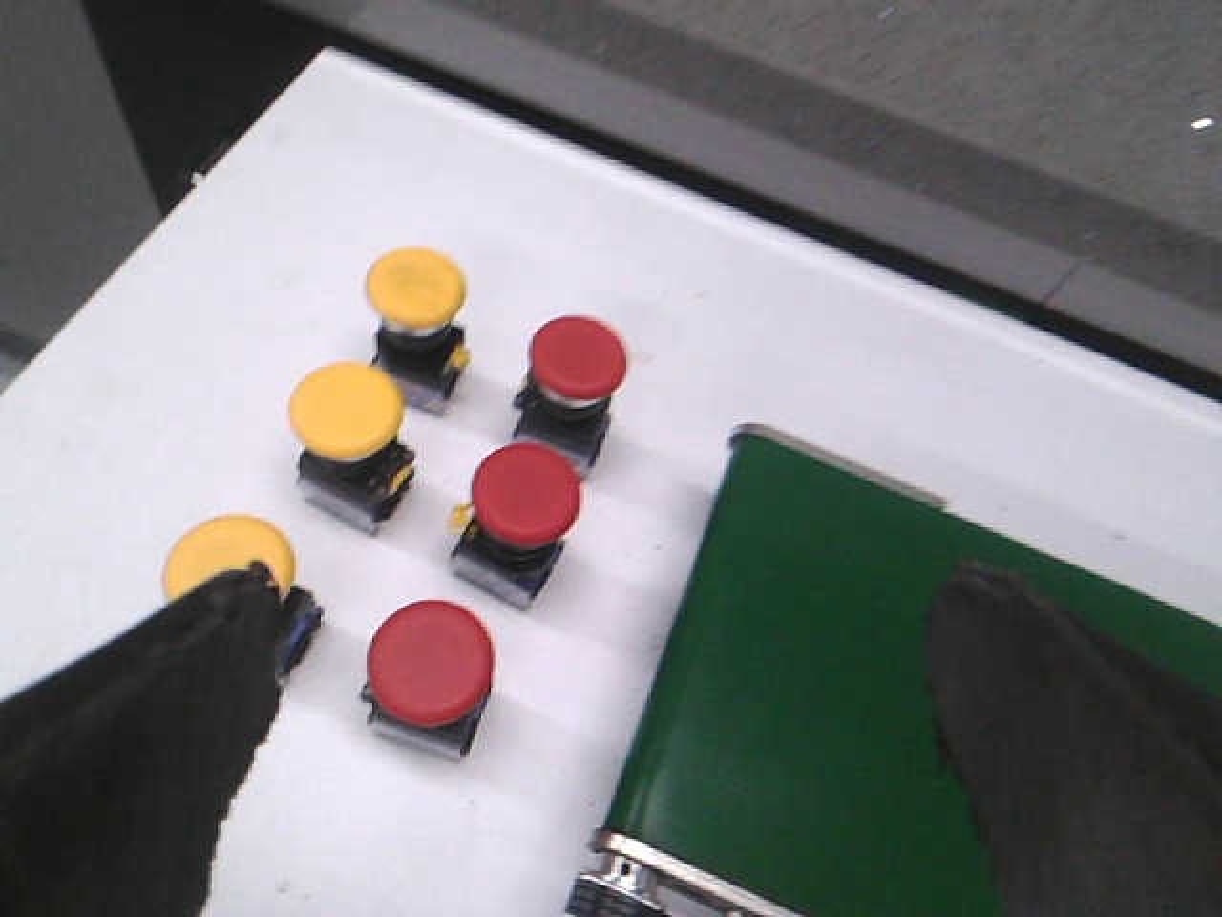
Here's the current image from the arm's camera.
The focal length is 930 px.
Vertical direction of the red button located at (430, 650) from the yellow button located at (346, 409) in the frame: down
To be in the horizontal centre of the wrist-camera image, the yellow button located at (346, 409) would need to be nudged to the right.
